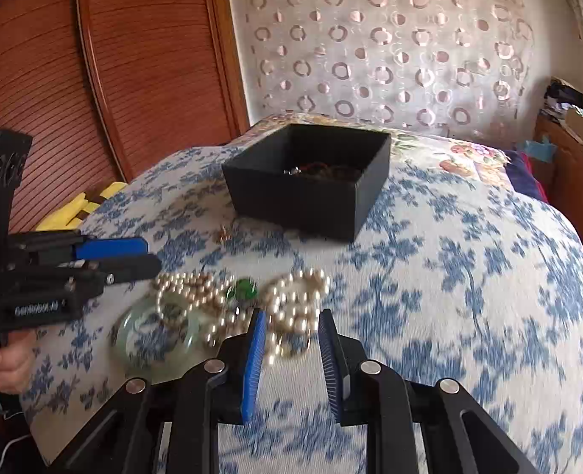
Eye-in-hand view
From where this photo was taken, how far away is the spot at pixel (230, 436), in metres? 0.11
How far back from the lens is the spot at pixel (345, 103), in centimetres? 188
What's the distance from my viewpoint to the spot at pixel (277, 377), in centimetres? 14
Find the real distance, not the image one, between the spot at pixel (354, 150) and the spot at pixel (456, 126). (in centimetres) 192
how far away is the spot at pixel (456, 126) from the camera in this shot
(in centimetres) 159
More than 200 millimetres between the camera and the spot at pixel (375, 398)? no
